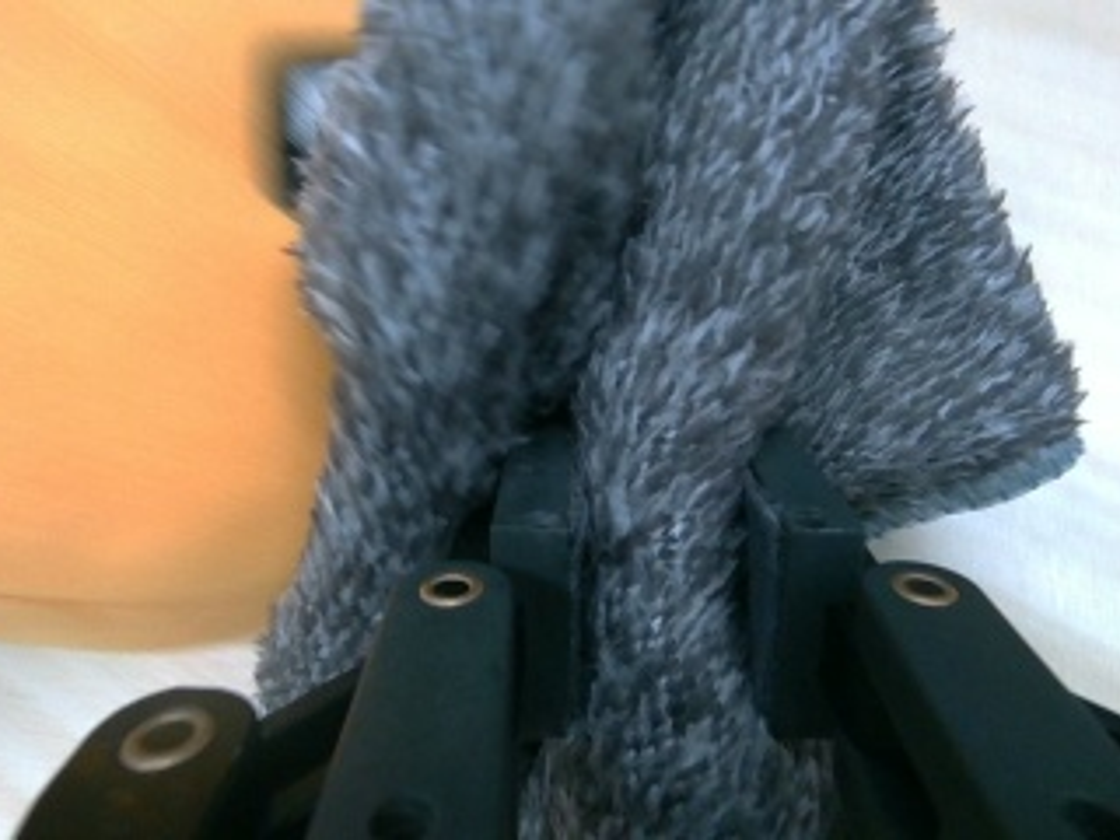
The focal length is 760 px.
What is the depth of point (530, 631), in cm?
7.6
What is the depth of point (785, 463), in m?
0.087
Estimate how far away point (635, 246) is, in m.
0.088
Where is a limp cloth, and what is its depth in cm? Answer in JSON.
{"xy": [715, 351], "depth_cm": 8.5}
